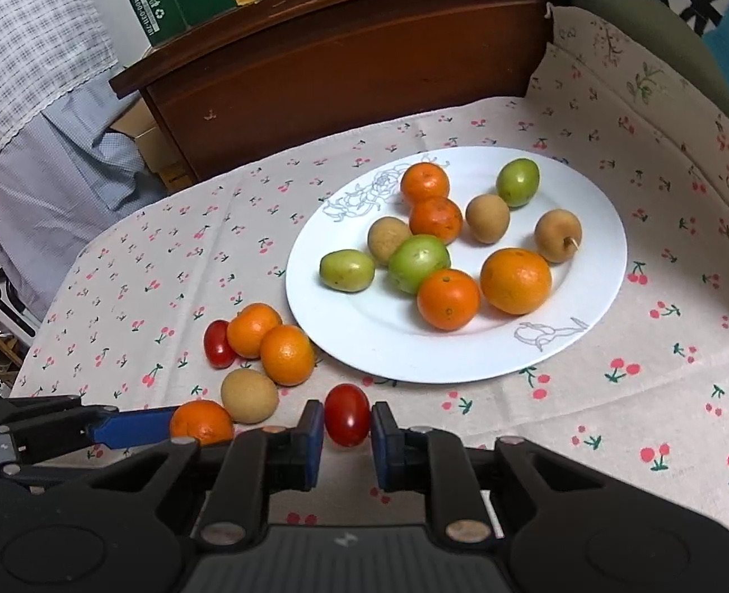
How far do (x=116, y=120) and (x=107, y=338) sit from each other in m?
0.479

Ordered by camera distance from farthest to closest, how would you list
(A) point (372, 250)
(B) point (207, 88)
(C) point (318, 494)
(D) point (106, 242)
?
1. (D) point (106, 242)
2. (B) point (207, 88)
3. (A) point (372, 250)
4. (C) point (318, 494)

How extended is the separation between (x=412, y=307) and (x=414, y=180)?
9.0cm

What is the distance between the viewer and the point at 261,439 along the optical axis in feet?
0.291

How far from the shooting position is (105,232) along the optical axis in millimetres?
445

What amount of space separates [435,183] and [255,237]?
15.2 cm

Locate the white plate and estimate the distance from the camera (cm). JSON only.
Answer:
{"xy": [368, 328], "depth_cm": 21.6}

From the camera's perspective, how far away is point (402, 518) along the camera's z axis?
0.490ft

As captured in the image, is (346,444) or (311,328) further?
(311,328)

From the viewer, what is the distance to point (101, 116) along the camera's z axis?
1.771ft

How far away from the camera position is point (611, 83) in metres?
0.241

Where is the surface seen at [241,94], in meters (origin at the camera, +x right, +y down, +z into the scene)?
(-0.127, -0.215, 0.392)

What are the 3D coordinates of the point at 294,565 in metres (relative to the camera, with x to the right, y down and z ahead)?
(-0.009, 0.037, 0.048)

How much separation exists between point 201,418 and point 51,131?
1.927 feet

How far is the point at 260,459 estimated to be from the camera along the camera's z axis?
79 mm

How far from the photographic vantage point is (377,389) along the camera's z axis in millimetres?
199

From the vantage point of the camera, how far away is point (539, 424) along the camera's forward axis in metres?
0.160

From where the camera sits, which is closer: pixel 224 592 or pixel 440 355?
pixel 224 592
